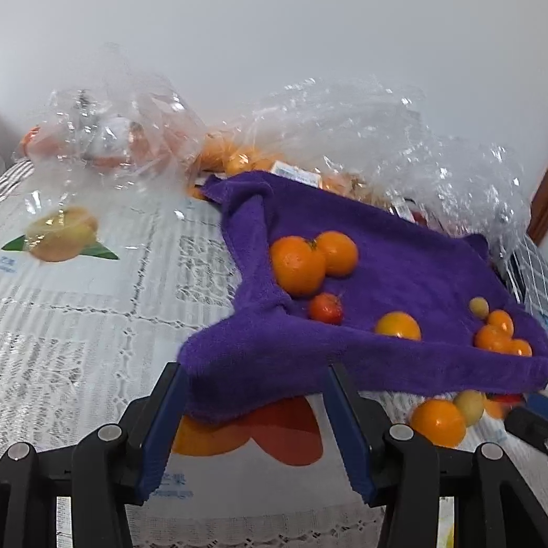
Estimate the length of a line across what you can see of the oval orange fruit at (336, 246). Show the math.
Actual size ≈ 3.9 cm
Opposite edges: (331, 231), (347, 275)
Size in the image = √((347 − 331)² + (275 − 231)²) = 47 px
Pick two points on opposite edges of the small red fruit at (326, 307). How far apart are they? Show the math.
Actual size ≈ 2.3 cm
Opposite edges: (309, 304), (342, 311)
Size in the image = √((342 − 309)² + (311 − 304)²) = 34 px
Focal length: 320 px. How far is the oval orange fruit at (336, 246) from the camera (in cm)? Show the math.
Distance from the camera = focal length × actual size ÷ size in the image = 320 × 3.9 ÷ 47 = 26.6 cm
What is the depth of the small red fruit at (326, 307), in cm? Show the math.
Distance from the camera = focal length × actual size ÷ size in the image = 320 × 2.3 ÷ 34 = 21.6 cm
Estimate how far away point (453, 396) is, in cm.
20.3
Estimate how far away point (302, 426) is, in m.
0.16
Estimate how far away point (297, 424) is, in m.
0.16
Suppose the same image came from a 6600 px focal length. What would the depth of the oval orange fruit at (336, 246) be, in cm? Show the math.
Distance from the camera = focal length × actual size ÷ size in the image = 6600 × 3.9 ÷ 47 = 547.7 cm
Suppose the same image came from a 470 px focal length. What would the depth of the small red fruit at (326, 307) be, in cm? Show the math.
Distance from the camera = focal length × actual size ÷ size in the image = 470 × 2.3 ÷ 34 = 31.8 cm
